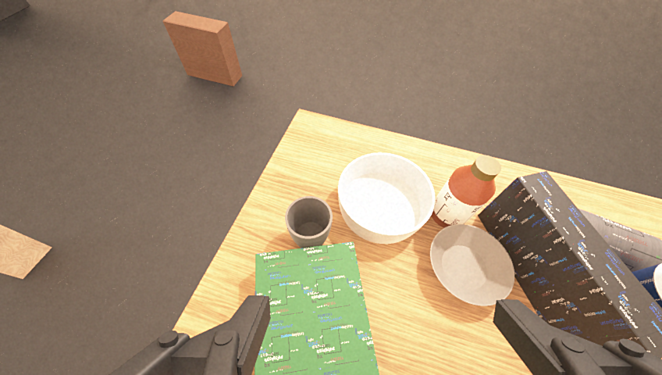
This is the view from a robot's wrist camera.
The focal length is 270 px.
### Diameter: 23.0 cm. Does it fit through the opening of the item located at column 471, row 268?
No

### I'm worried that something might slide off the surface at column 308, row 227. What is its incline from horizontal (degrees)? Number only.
0

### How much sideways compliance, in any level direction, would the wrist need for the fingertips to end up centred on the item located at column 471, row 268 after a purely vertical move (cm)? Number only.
20.1

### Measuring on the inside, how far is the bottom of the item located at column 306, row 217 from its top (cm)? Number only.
6.0

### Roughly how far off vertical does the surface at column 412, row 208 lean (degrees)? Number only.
90

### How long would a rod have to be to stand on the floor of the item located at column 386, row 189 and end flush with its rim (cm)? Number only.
4.3

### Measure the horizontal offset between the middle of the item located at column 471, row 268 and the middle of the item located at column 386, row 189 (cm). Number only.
14.5

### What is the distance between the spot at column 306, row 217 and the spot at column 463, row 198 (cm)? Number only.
21.5

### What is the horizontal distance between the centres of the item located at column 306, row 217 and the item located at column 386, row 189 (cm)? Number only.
12.2

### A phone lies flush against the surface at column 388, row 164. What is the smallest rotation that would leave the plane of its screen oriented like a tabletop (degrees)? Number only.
84

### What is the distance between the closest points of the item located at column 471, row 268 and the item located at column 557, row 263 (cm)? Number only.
1.2

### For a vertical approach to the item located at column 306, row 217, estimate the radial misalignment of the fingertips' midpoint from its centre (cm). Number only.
14.9

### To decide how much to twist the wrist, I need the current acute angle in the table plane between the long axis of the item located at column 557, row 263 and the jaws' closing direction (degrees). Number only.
74

